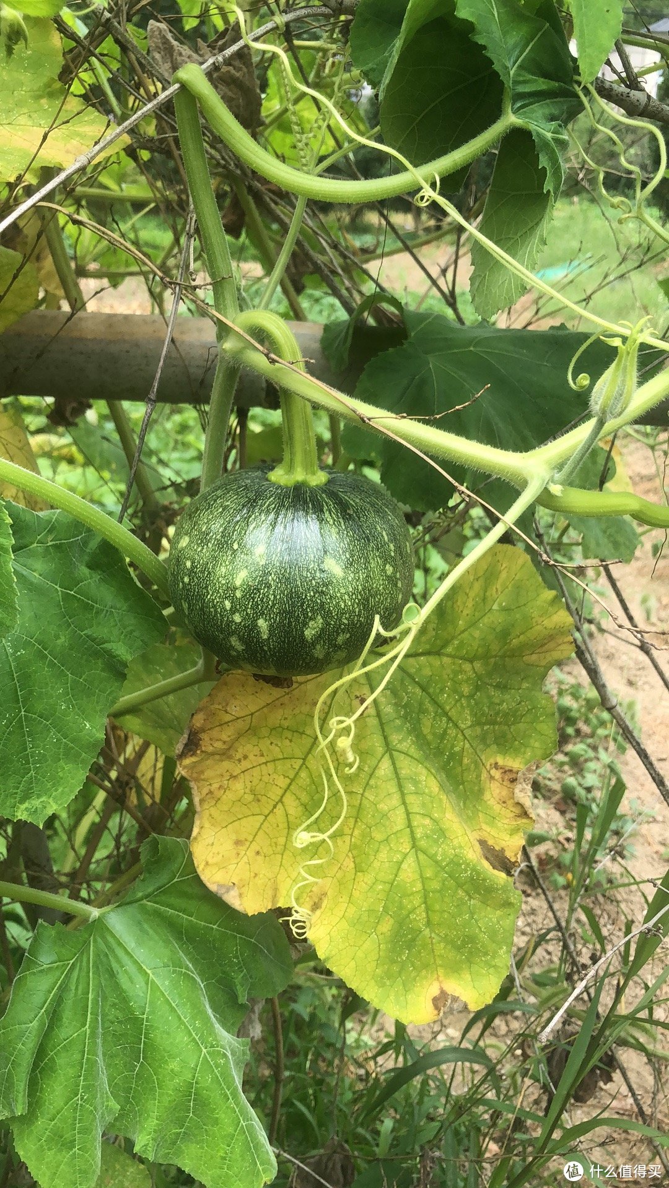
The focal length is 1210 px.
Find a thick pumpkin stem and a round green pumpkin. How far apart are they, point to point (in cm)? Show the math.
Thick pumpkin stem: pixel (289, 405), depth ≈ 72.2 cm
Round green pumpkin: pixel (290, 570), depth ≈ 69.4 cm
Gap across the image ≈ 9.9 cm
Depth gap = 72.2 - 69.4 = 2.8 cm
Distance = sqrt(gap across the image^2 + depth gap^2) = sqrt(9.9^2 + 2.8^2) = 10.3 cm
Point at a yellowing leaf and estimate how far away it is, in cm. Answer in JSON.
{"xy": [397, 796], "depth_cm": 77.3}
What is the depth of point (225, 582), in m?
0.698
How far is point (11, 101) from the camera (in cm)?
78.3
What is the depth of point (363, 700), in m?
0.792
